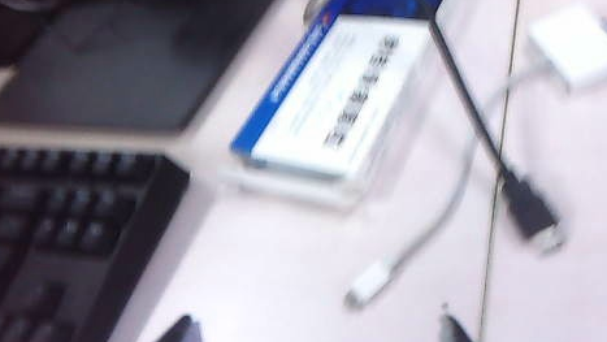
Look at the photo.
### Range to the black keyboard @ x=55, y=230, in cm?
About 36.6 centimeters

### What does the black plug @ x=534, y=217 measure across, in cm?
About 1.9 centimeters

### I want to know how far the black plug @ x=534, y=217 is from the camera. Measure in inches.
About 11.9 inches

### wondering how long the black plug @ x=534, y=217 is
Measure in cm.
About 4.1 centimeters

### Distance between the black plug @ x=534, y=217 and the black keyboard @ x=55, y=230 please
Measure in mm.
About 287 millimeters

